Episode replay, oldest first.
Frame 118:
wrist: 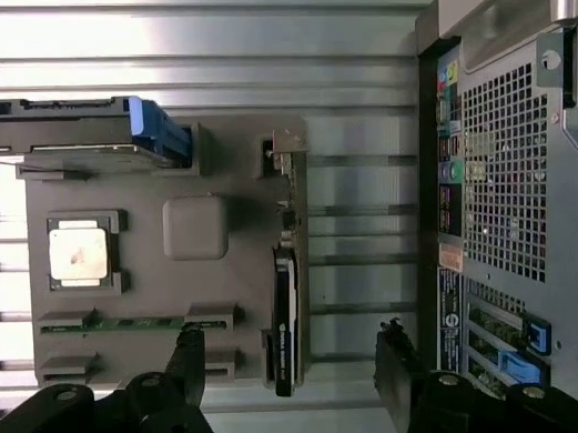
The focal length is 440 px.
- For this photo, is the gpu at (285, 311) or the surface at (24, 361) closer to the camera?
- the gpu at (285, 311)
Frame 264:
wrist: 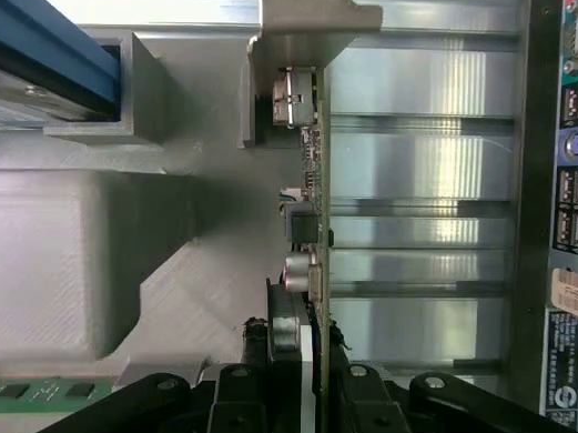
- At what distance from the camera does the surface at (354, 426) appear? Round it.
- 0.08 m
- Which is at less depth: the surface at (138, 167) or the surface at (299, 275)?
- the surface at (299, 275)
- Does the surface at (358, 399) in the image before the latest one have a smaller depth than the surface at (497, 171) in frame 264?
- no
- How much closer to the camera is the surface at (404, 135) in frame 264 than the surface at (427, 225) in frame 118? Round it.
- 0.13 m
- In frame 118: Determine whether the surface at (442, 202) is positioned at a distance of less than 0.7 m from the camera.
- yes
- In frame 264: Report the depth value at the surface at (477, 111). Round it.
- 0.21 m
